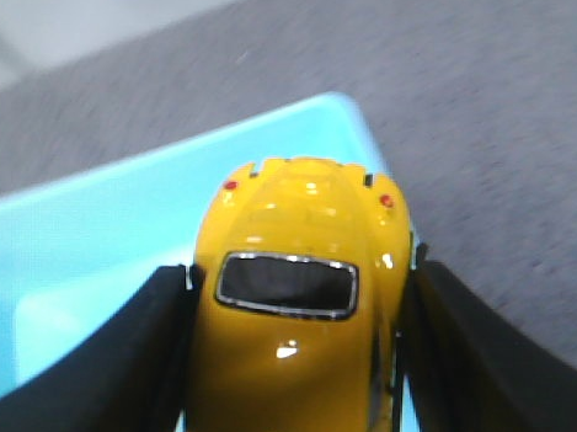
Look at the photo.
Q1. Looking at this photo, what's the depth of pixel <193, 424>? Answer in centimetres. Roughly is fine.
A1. 11

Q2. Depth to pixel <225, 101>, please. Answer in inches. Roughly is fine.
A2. 17

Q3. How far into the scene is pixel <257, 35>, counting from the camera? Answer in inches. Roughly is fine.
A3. 18

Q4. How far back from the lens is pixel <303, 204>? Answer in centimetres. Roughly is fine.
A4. 12

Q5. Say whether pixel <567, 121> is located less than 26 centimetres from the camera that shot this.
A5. No.

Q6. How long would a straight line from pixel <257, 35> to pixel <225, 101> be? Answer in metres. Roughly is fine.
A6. 0.06

